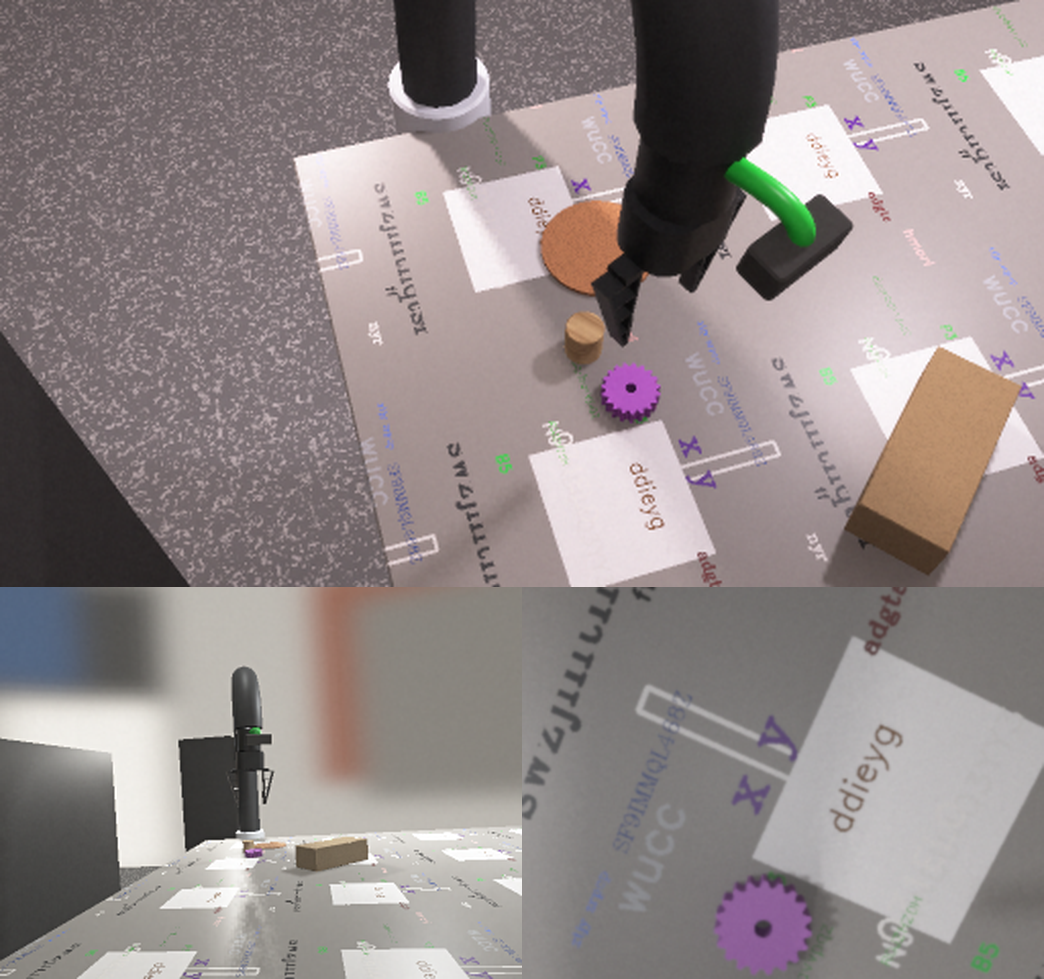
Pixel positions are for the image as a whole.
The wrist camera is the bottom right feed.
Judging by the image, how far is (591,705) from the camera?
0.25 metres

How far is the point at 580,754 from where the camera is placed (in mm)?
254

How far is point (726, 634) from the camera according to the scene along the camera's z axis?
0.25 m

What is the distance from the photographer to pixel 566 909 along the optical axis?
259mm

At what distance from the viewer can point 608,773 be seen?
0.26 meters

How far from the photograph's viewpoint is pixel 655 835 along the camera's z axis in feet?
0.85
